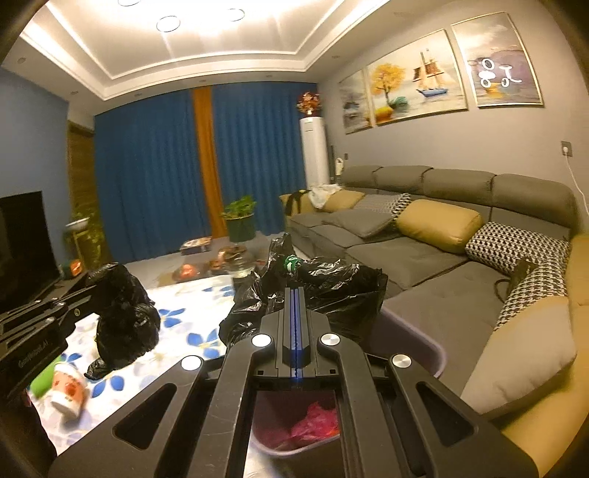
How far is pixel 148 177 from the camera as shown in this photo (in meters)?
2.702

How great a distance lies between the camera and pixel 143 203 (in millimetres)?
2754

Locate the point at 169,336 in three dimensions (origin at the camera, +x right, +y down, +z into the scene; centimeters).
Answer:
(-24.5, 19.1, 37.9)

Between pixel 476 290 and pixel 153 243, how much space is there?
360.5 cm

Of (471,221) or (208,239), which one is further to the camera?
(208,239)

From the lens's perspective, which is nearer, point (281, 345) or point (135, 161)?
point (281, 345)

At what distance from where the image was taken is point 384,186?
209.8cm

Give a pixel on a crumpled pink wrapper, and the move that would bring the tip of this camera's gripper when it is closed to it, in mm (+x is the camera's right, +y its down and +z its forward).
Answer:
(313,423), offset (38, 298, 188)

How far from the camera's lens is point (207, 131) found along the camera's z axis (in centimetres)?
283.6

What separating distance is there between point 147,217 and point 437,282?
3.411 m

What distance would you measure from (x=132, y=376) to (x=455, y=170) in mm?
2025

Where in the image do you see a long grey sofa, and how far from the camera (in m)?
[423, 257], 1.158 m

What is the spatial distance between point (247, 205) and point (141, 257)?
252.3 centimetres

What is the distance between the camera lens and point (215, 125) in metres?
2.851

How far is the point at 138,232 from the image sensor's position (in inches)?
110.83

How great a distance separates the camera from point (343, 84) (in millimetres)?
2506

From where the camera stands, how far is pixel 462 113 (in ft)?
3.931

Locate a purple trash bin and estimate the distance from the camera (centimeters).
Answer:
(423, 342), 22.2 centimeters

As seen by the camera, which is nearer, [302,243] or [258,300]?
[258,300]

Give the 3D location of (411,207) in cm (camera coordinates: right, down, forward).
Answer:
(89.6, -24.9, 153.7)
